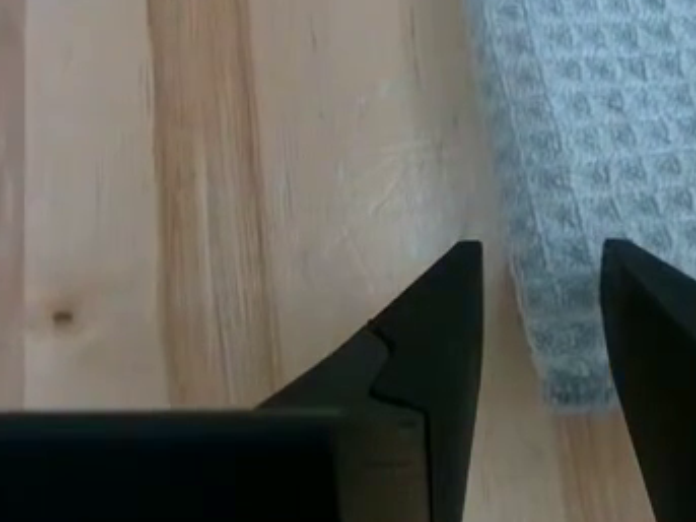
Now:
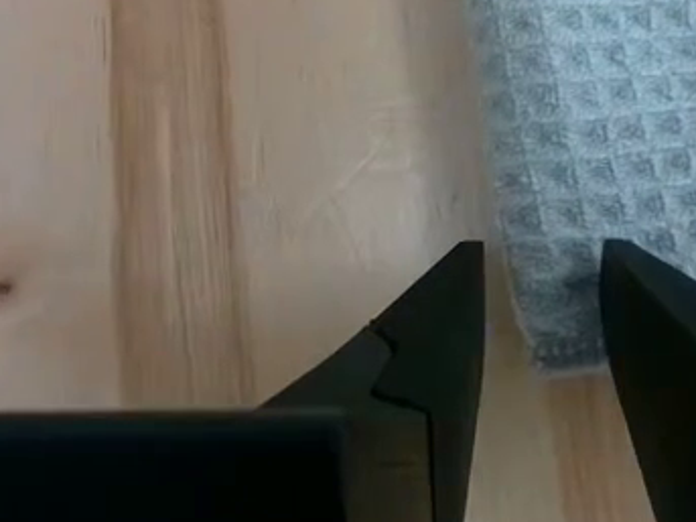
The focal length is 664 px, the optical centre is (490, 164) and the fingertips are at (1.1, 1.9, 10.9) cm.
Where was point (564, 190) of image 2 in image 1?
[568, 229]
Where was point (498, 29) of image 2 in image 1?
[502, 84]
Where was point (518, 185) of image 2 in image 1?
[525, 230]
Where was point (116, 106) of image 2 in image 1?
[160, 152]
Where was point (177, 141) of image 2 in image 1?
[213, 182]
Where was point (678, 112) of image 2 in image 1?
[677, 154]
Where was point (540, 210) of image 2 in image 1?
[545, 250]
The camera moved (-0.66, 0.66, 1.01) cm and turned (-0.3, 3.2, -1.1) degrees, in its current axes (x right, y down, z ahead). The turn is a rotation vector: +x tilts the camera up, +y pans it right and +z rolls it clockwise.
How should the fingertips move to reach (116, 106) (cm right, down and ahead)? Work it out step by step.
Match in image 1: (160, 152)
Lens distortion: small
Corrected for the turn = (160, 152) rotated by (0.3, -3.2, 1.1) degrees = (113, 141)
Shift in y = 141 − 106 = 35 px
Pixels from centre = 141 − 164 = -23 px
Depth = (focal length × move down − pixels from centre × move ahead) ÷ shift = (664 × 0.66 − (-23) × 1.01) ÷ 35 = (438.24 − (-23.23)) ÷ 35 = 461.47 ÷ 35 = 13.2 cm
Right of the camera = (x − centre x) × depth ÷ focal length = (116 − 490) × 13.2 ÷ 664 = -7.4 cm
Down from the camera = (y − centre y) × depth ÷ focal length = (106 − 164) × 13.2 ÷ 664 = -1.2 cm
From the fingertips = (right, down, depth) − fingertips = (-7.4, -1.2, 13.2) − (1.1, 1.9, 10.9) = (-8.5, -3.1, 2.3) cm
Between the fingers? no
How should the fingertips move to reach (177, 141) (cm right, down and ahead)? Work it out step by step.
Match in image 1: (213, 182)
Lens distortion: small
Corrected for the turn = (213, 182) rotated by (0.3, -3.2, 1.1) degrees = (168, 173)
Shift in y = 173 − 141 = 32 px
Pixels from centre = 173 − 164 = 9 px
Depth = (focal length × move down − pixels from centre × move ahead) ÷ shift = (664 × 0.66 − 9 × 1.01) ÷ 32 = (438.24 − 9.09) ÷ 32 = 429.15 ÷ 32 = 13.4 cm
Right of the camera = (x − centre x) × depth ÷ focal length = (177 − 490) × 13.4 ÷ 664 = -6.3 cm
Down from the camera = (y − centre y) × depth ÷ focal length = (141 − 164) × 13.4 ÷ 664 = -0.5 cm
From the fingertips = (right, down, depth) − fingertips = (-6.3, -0.5, 13.4) − (1.1, 1.9, 10.9) = (-7.4, -2.4, 2.5) cm
Between the fingers? no
